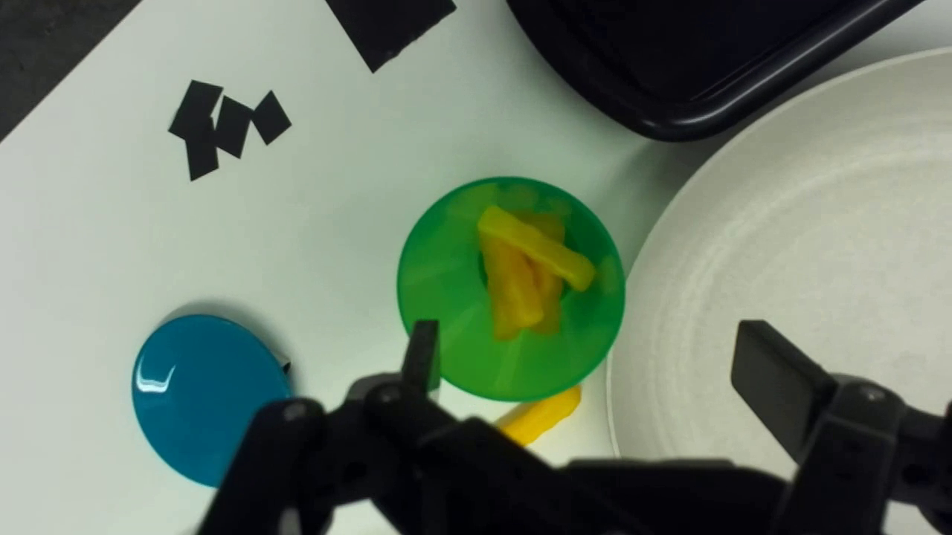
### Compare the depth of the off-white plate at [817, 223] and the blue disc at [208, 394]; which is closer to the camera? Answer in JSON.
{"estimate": "off-white plate"}

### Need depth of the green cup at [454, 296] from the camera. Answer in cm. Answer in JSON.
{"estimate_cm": 22.4}

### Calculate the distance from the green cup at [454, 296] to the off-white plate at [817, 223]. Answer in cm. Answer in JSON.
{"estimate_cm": 15.5}

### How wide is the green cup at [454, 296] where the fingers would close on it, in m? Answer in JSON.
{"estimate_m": 0.086}

